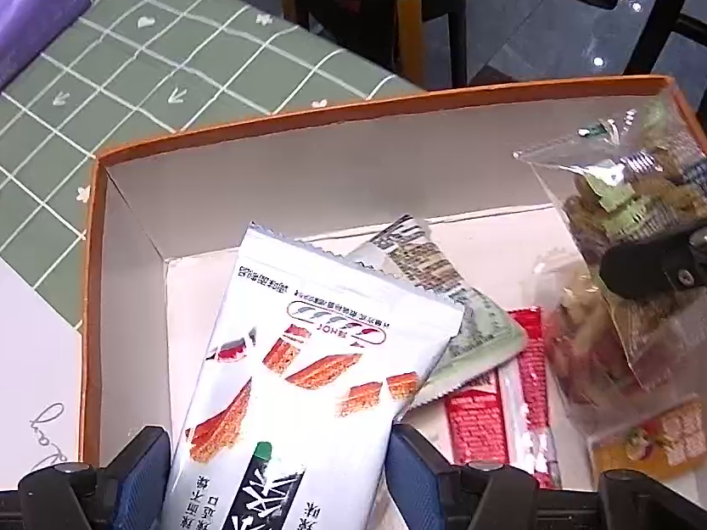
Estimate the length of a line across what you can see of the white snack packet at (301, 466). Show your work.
Real span: about 4.7 cm
Endpoints: (185, 423), (373, 493)
Span in the image = sqrt((373 - 185)^2 + (493 - 423)^2) = 201 px
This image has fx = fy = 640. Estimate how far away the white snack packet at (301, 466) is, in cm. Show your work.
Depth = focal length * real span / span in the image = 640 * 4.7 / 201 = 15.0 cm
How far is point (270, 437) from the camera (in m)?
0.14
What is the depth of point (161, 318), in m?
0.36
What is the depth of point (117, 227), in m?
0.30
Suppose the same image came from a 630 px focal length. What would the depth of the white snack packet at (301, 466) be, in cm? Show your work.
Depth = focal length * real span / span in the image = 630 * 4.7 / 201 = 14.7 cm
